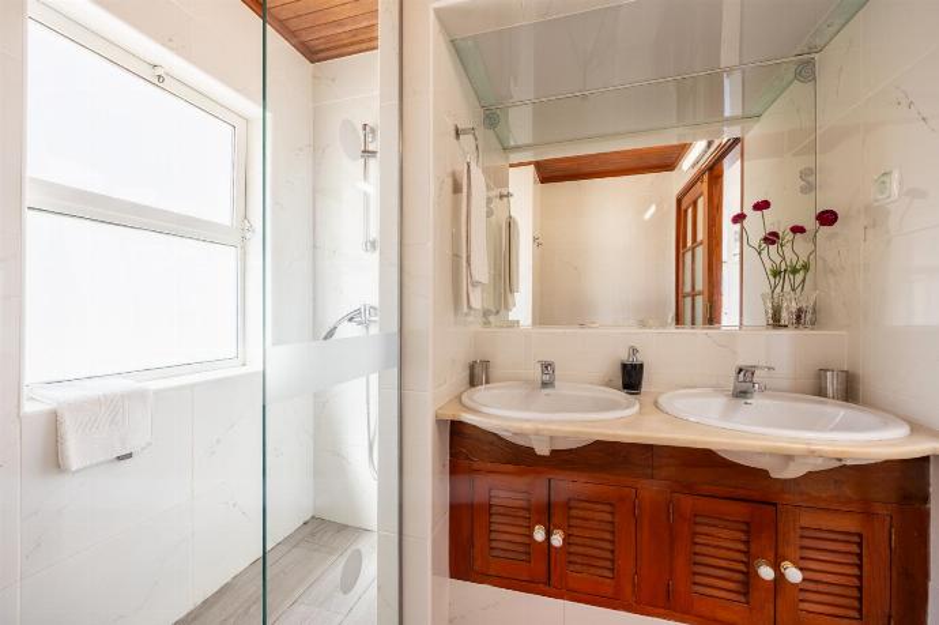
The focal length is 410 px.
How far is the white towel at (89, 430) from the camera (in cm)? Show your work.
Edge pixels: (27, 394), (152, 394)
True span ≈ 35.8 cm
Span in the image = 152 − 27 = 125 px
Depth = focal length × true span / span in the image = 410 × 35.8 / 125 = 117.4 cm
